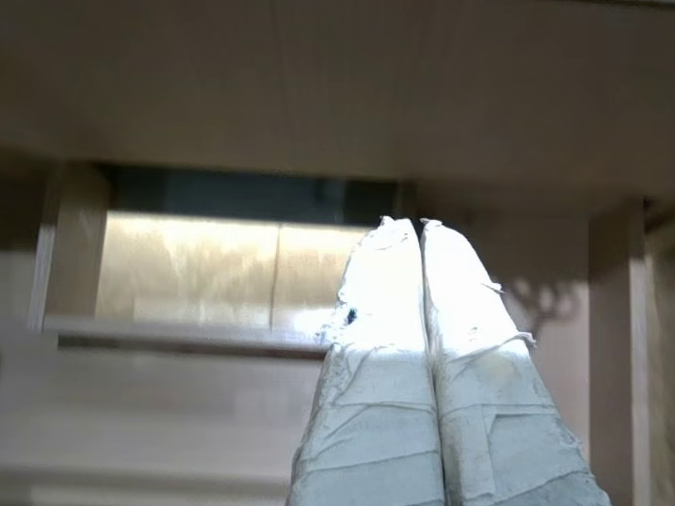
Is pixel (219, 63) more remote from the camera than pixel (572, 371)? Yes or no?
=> no
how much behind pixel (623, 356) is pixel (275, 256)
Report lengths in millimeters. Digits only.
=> 125
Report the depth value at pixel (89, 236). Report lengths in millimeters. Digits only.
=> 761
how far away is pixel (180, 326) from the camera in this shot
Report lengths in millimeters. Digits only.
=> 647
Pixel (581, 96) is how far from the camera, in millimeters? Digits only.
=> 405
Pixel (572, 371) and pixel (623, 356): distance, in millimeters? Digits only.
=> 96
